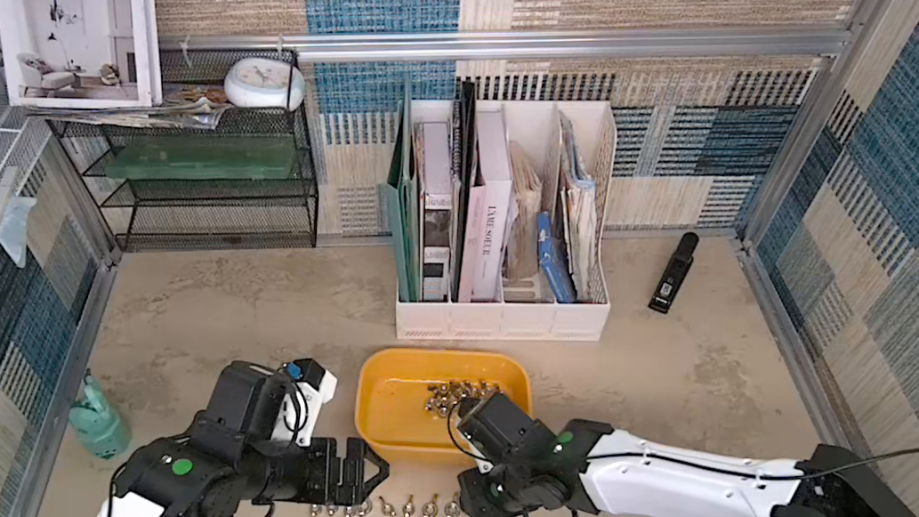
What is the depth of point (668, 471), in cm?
55.7
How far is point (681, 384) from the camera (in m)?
1.053
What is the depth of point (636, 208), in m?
1.240
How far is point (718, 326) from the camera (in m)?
1.116
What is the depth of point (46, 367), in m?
1.077
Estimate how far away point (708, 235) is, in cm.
126.5
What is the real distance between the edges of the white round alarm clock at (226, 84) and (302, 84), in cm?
10.1
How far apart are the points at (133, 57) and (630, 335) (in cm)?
82.4
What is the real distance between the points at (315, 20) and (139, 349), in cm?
58.4
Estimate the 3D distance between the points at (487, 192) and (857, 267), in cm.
56.8
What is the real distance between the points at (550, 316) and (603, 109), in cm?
32.7
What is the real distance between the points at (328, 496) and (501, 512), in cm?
23.1
